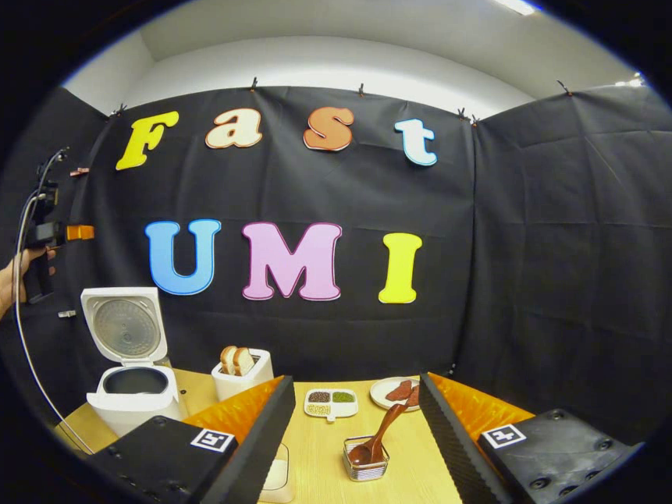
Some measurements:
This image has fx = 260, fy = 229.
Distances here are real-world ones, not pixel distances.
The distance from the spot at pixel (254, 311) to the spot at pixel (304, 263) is 26.7 centimeters.
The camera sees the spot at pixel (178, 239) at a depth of 80.8 centimeters.
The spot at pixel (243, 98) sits 86.3 centimeters from the camera.
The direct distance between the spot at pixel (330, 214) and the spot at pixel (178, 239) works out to 58.7 centimeters.
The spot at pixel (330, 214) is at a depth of 89.0 centimeters.
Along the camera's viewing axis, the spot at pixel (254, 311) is 83.6 centimeters out.
